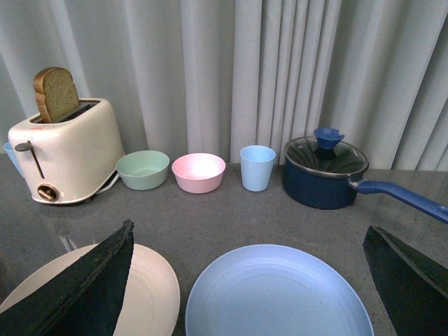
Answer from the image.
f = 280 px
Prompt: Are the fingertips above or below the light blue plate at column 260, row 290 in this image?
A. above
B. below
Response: A

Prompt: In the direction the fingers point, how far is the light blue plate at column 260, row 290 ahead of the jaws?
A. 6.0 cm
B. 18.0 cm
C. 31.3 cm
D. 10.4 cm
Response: B

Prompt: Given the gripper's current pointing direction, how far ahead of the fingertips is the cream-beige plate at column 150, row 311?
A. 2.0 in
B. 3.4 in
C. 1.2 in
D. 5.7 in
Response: D

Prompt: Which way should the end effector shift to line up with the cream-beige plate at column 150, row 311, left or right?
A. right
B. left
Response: B

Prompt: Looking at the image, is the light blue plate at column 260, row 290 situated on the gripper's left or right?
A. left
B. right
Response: B

